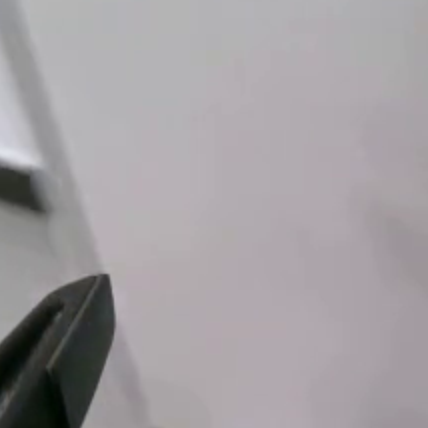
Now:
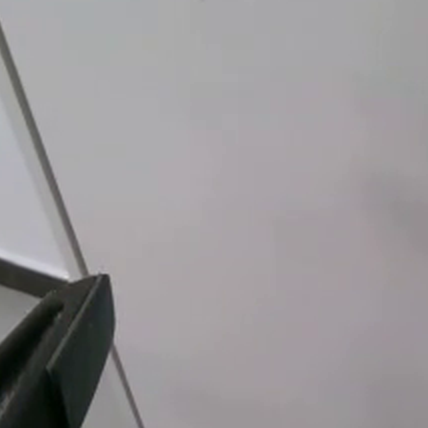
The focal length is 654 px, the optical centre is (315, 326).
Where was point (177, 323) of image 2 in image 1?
out of view
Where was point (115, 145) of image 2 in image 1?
out of view
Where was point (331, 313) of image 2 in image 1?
out of view
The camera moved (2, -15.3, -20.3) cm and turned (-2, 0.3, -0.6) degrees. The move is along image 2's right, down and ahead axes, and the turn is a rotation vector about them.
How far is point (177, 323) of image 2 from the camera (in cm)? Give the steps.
Same point in image 1: out of view, so can't triangulate
Depth by eye: about 38.9 cm
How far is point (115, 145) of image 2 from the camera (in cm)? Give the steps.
Same point in image 1: out of view, so can't triangulate
Depth by eye: about 28.5 cm
